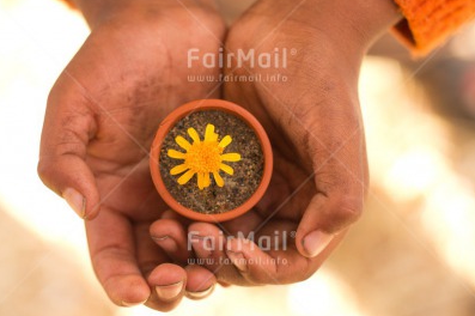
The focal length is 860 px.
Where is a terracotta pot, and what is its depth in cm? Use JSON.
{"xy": [211, 107], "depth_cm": 35.6}
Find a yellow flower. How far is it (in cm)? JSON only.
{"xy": [203, 157], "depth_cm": 34.3}
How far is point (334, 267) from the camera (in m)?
0.434
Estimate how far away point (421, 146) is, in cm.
45.5
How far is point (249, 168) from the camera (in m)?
0.352
